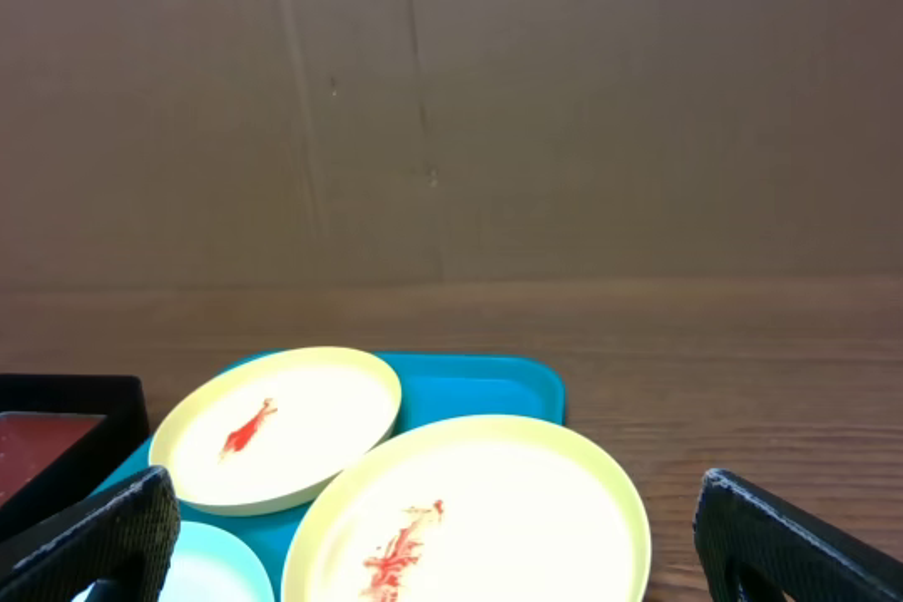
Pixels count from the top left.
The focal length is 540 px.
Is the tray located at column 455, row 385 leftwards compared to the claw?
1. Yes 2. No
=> 2.
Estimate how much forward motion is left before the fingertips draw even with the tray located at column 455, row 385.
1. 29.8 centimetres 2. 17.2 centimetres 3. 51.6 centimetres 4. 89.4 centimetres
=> 1.
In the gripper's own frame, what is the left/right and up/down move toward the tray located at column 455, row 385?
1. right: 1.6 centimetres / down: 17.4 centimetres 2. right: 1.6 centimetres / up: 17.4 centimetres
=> 1.
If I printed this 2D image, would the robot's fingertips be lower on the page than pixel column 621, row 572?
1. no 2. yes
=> 1.
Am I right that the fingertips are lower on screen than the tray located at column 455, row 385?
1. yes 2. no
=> 1.
